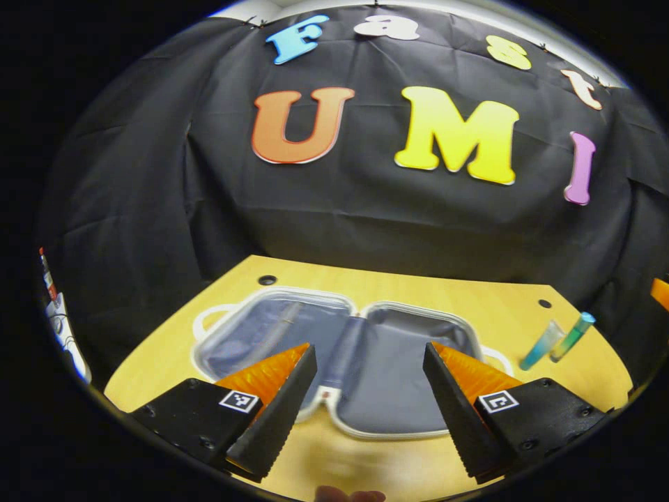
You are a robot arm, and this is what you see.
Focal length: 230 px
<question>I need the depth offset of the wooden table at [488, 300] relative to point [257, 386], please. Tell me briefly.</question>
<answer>37.8 cm.</answer>
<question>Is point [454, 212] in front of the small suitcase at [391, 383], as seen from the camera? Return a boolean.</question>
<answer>false</answer>
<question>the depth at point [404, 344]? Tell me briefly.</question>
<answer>33.5 cm or so.</answer>
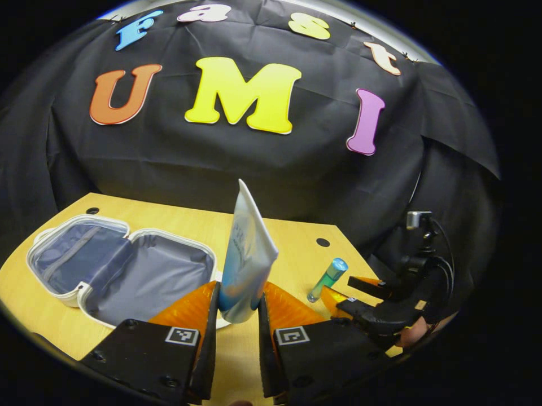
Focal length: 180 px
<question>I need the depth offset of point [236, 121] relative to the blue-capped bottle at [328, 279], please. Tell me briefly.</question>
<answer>18.0 cm.</answer>
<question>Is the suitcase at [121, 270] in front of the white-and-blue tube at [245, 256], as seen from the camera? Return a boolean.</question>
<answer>false</answer>
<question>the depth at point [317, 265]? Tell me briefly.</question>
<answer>46.6 cm or so.</answer>
